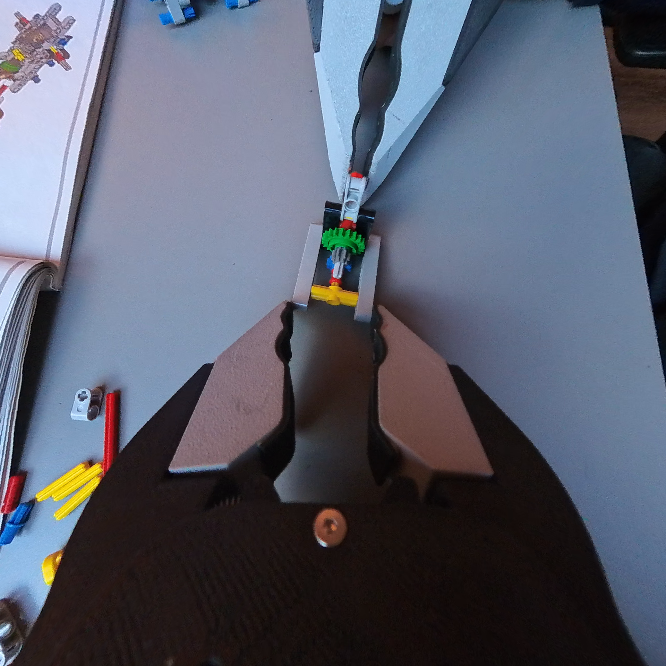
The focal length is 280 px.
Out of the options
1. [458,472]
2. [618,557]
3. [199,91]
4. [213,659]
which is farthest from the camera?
[199,91]

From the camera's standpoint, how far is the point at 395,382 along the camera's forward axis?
86 mm

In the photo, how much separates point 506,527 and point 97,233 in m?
0.224

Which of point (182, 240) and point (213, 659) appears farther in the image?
point (182, 240)

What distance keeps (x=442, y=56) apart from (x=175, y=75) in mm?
177

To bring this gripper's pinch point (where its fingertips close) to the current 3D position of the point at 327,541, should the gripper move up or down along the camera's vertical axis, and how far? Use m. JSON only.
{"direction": "down", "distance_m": 0.054}

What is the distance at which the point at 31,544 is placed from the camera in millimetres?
127

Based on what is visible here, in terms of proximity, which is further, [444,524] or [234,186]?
[234,186]

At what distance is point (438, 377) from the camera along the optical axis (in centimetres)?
8.8

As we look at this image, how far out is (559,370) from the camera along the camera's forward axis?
14.8cm

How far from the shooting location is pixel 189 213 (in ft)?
0.548

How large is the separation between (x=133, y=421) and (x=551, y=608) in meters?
0.165

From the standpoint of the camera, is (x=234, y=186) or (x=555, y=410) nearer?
(x=555, y=410)

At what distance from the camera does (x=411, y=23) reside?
12.0 centimetres

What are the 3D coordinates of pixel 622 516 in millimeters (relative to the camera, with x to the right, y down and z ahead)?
(137, 87, 132)

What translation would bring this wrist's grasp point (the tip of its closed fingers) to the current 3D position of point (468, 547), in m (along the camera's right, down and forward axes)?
(0.023, 0.051, -0.105)

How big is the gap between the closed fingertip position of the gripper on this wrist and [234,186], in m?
0.098

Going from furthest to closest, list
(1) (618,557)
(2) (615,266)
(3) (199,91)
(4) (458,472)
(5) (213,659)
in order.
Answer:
(3) (199,91) > (2) (615,266) > (1) (618,557) > (4) (458,472) > (5) (213,659)

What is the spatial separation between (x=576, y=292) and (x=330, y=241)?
0.468ft

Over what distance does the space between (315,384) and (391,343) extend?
0.057 meters

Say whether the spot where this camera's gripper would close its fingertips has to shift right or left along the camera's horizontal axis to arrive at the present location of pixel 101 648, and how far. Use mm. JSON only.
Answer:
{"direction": "left", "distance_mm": 31}

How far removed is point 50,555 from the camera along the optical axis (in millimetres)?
121

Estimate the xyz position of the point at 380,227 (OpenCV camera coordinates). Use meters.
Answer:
(0.028, -0.063, 0.167)

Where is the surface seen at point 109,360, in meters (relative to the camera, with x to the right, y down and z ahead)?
(-0.117, 0.014, 0.147)

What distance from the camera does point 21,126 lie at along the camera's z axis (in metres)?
0.173

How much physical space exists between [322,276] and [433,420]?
10.5 centimetres

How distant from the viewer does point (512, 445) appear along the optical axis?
2.69 inches
